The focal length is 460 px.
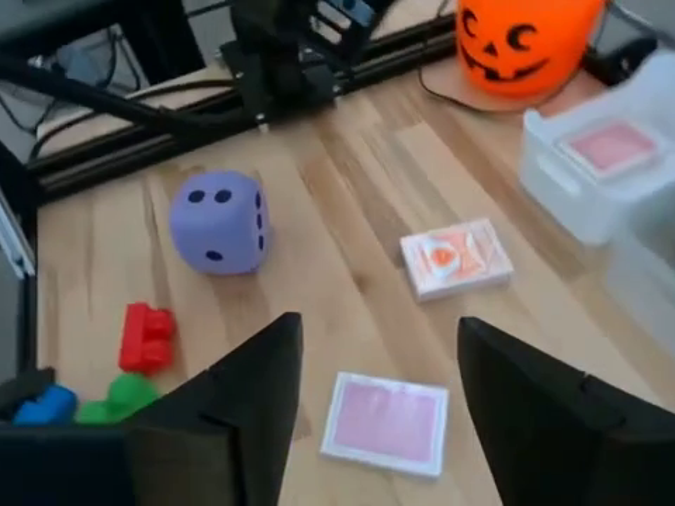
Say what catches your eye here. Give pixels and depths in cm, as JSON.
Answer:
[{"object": "face-up card pack", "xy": [456, 259], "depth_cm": 43.5}]

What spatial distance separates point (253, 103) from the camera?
0.605m

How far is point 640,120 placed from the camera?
1.658ft

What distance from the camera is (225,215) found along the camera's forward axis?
424mm

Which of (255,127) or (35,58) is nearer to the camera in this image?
(255,127)

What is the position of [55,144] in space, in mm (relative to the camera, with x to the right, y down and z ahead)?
(-395, -153, 637)

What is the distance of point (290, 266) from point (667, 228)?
0.369 metres

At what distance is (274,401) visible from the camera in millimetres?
79

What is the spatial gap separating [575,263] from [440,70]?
342mm

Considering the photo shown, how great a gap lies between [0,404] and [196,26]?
74.9 centimetres

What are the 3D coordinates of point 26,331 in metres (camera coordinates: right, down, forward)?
(-0.324, 0.081, 0.472)

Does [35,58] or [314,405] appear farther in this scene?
[35,58]

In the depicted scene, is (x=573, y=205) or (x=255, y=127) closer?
(x=573, y=205)

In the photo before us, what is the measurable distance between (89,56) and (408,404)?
242.4 centimetres

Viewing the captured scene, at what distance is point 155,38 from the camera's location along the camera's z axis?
0.862 m

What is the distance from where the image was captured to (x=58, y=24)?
0.758 meters

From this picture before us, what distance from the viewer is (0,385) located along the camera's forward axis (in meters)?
0.429

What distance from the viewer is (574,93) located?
57.4cm
